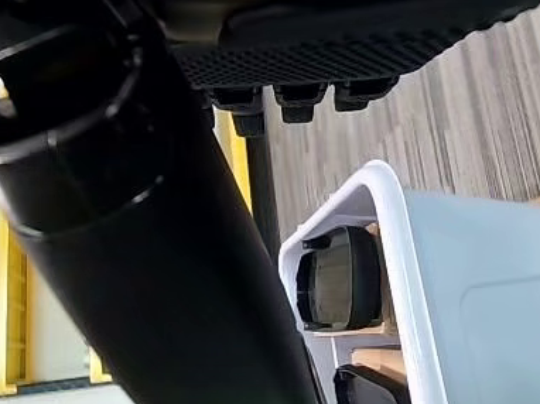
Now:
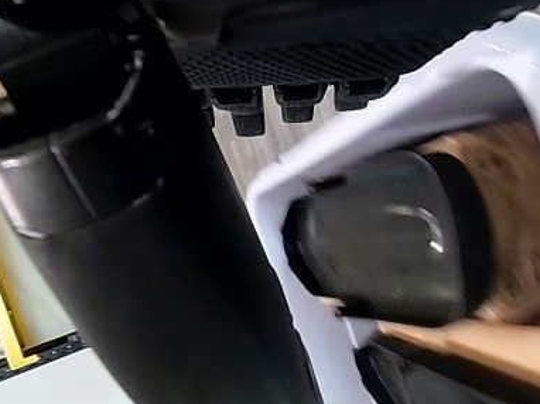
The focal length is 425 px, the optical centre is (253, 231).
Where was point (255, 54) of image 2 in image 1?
on the gripper
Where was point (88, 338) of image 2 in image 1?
on the gripper
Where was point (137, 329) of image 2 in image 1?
on the gripper
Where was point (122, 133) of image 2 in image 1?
on the gripper
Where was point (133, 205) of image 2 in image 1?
on the gripper
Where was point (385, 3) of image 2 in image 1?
on the gripper
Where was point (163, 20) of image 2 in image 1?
on the gripper
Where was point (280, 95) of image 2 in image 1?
on the gripper
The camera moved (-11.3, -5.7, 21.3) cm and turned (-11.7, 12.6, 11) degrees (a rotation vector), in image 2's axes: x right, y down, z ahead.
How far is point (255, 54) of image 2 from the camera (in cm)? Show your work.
Match in image 1: it moves with the camera, so can't triangulate
Depth by eye ≈ 7.2 cm
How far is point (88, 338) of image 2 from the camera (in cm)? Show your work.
Match in image 1: it moves with the camera, so can't triangulate
Depth by eye ≈ 7.3 cm
